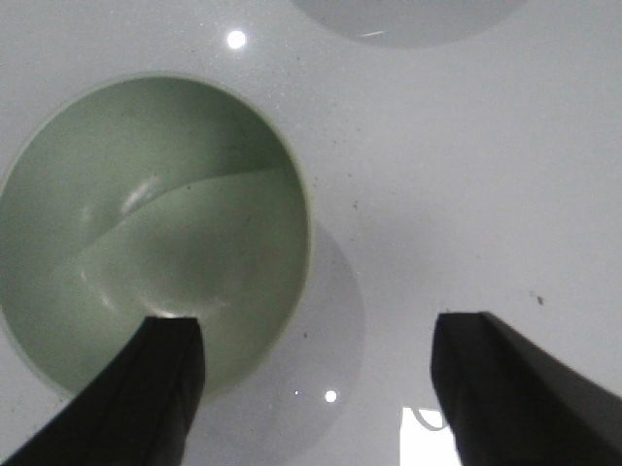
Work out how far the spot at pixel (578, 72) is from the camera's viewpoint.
I'd say 24.8 cm.
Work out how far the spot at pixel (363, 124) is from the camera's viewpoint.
I'd say 25.4 cm.
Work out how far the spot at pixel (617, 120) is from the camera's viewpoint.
I'd say 24.2 cm.
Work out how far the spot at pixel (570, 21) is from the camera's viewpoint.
I'd say 25.3 cm.
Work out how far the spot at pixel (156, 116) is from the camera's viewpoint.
I'd say 23.1 cm.
